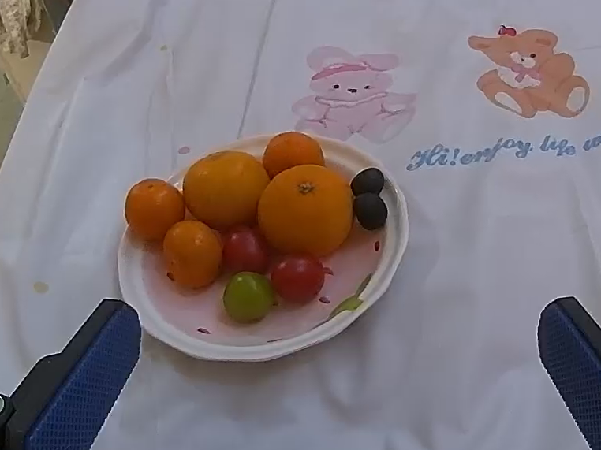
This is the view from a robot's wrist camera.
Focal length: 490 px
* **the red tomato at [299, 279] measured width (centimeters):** 3.3
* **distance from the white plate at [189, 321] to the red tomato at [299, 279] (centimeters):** 7.6
